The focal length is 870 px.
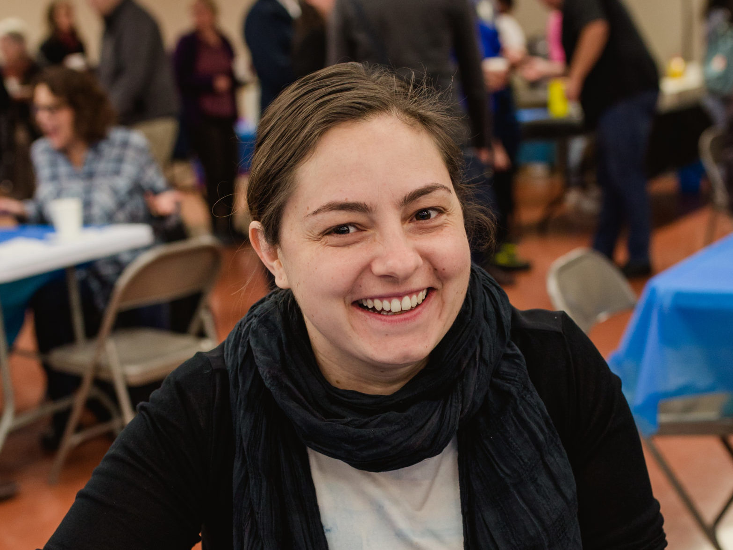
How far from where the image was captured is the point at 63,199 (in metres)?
3.41

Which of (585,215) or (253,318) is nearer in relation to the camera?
(253,318)

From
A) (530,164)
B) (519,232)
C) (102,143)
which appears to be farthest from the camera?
(530,164)

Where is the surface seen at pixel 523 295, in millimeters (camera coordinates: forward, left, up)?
(4626, -832, -109)

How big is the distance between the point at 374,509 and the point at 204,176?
545 centimetres

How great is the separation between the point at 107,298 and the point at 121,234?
1.03 ft

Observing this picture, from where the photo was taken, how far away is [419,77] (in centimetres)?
300

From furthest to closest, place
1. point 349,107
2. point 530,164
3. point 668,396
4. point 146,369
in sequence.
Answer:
point 530,164, point 146,369, point 668,396, point 349,107

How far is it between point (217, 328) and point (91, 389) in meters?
1.31

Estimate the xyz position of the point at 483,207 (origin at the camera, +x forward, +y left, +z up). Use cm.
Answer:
(134, -18, 10)

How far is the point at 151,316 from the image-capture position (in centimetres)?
346

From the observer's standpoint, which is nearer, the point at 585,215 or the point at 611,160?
the point at 611,160

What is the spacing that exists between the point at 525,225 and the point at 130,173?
150 inches

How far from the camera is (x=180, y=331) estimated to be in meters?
3.52

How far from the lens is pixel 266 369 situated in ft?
3.59

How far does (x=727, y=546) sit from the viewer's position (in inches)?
92.5

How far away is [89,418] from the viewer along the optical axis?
3582 mm

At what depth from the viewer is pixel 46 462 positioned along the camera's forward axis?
3204 millimetres

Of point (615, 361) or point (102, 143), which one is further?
point (102, 143)

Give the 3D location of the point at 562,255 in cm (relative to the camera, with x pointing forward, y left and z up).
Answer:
(557, -125, 13)

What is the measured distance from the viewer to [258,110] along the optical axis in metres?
6.61

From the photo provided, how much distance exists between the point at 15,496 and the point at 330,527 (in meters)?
2.17

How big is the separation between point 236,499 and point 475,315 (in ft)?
1.26
